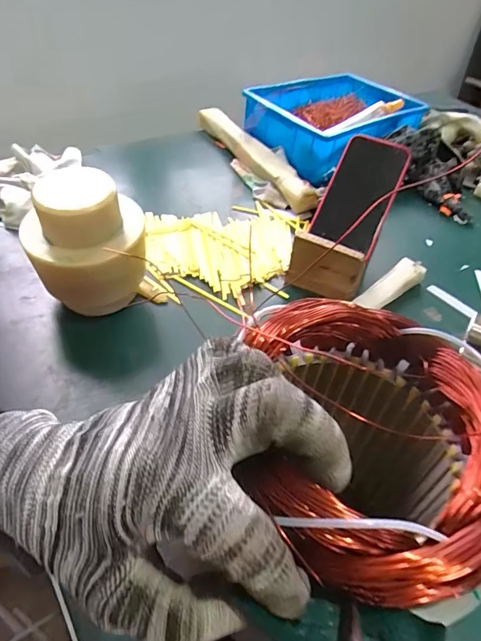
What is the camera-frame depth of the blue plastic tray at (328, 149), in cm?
76.6
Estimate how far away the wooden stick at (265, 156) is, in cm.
70.7
